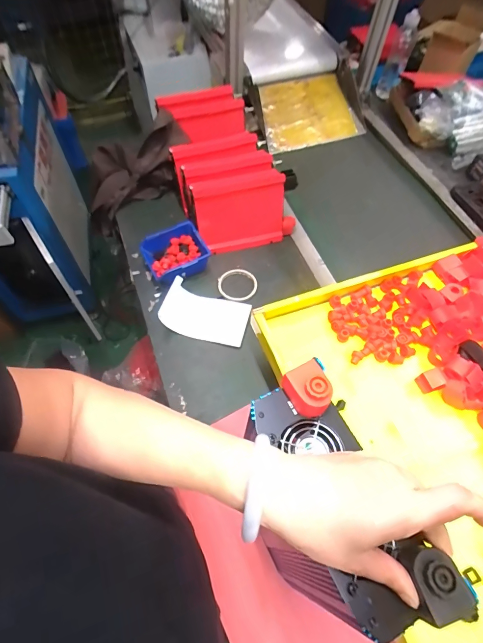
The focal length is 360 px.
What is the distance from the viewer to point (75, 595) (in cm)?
18.8

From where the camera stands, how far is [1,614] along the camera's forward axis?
0.16 m

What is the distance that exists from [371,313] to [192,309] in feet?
1.19

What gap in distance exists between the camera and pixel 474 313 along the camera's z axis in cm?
60.2

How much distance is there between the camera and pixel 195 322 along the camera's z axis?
0.76 metres

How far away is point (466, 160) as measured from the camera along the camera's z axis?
3.195 feet

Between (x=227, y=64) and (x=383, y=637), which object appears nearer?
(x=383, y=637)

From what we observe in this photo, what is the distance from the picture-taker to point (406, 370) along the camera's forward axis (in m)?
0.60

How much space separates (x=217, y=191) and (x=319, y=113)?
53.1cm

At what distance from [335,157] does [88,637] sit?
118.7 centimetres

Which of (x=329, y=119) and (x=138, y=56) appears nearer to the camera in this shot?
(x=329, y=119)

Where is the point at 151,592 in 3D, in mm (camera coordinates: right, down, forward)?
(-59, 180, 236)

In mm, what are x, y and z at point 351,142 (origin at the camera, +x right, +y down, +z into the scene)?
(331, -541, 1072)

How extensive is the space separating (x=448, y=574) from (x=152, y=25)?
1432 millimetres

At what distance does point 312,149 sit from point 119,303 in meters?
0.94

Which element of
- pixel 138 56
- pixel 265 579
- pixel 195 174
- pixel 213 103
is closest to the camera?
pixel 265 579

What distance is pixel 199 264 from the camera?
786mm

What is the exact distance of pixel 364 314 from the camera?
624 millimetres

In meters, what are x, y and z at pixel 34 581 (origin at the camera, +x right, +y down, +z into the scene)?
(-0.102, 0.128, 0.174)

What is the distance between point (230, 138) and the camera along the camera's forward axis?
2.694 feet

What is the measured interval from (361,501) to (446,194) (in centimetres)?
94.7

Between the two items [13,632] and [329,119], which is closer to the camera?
[13,632]

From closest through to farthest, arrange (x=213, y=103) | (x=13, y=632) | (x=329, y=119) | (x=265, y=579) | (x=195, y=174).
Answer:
(x=13, y=632), (x=265, y=579), (x=195, y=174), (x=213, y=103), (x=329, y=119)
